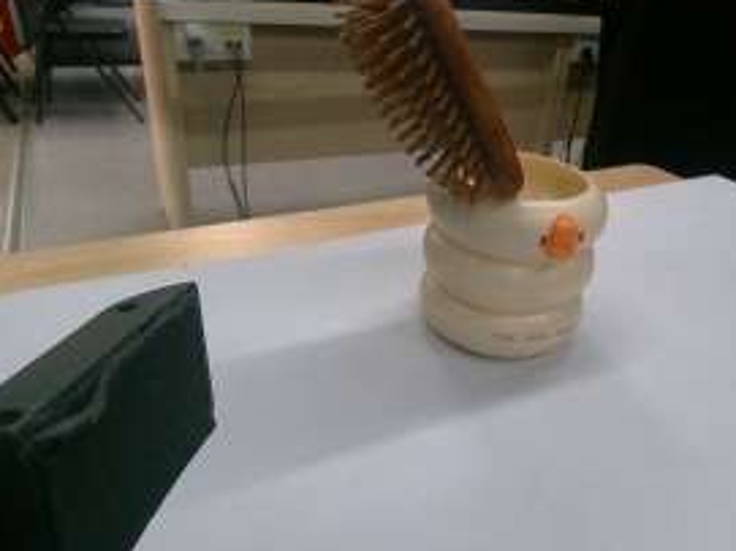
Which object, the surface at [4, 17] or the surface at [438, 264], has more distance to the camera?
The surface at [4, 17].

Which object, the cream ribbed cup @ [511, 283] or the brown wooden hairbrush @ [430, 71], has more distance to the camera?
The cream ribbed cup.

Which object, the surface at [82, 36] or the surface at [148, 253], has more distance to the camera?
The surface at [82, 36].

Which object, the surface at [525, 337] or the surface at [142, 93], has more distance to the camera?
The surface at [142, 93].

What is the distance between the camera and the surface at [240, 131]? A rough figure will do. Spell it out.
One hundred fifty-eight centimetres.

I want to know how far the surface at [82, 36] is from the cream ribbed cup @ [511, 283]. A rough figure will do. Spell it out.
Three hundred twenty-five centimetres.

